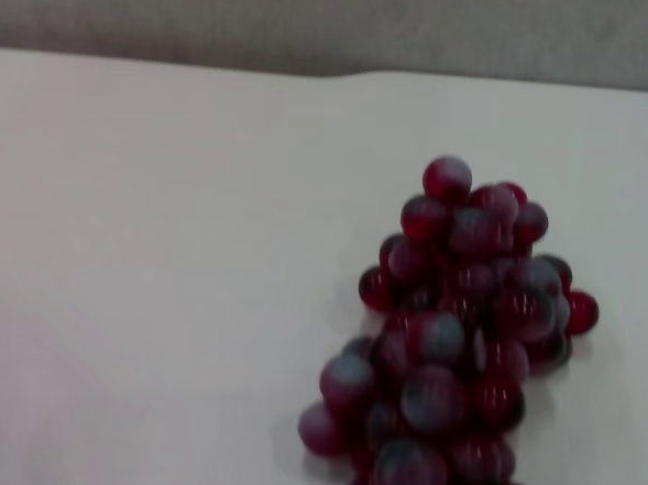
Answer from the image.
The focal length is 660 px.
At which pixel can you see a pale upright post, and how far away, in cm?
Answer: I can't see the pale upright post here.
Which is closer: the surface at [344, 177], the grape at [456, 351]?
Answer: the grape at [456, 351]
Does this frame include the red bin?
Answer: no
